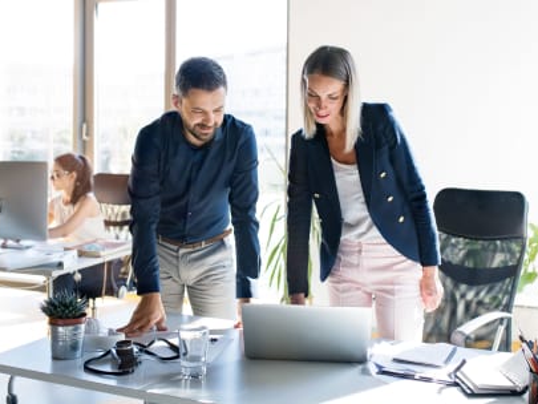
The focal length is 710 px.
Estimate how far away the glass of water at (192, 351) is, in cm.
170.9
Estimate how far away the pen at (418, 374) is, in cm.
171.3
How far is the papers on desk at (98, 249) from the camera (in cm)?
369.5
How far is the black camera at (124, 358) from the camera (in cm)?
175.3
